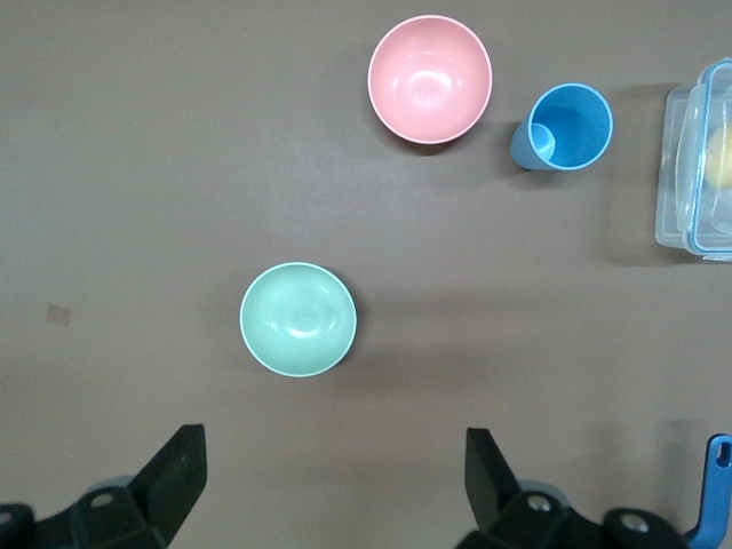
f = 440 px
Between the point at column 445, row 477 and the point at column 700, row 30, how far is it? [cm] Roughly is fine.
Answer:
That's roughly 64 centimeters.
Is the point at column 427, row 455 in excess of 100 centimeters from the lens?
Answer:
No.
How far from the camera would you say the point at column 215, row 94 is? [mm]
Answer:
It's roughly 537 millimeters from the lens.
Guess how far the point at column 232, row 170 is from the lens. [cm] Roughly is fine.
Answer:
It's roughly 55 centimeters from the lens.
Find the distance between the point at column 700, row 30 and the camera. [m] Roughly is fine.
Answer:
It's about 0.53 meters away.
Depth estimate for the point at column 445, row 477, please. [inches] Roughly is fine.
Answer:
The point at column 445, row 477 sits about 23 inches away.
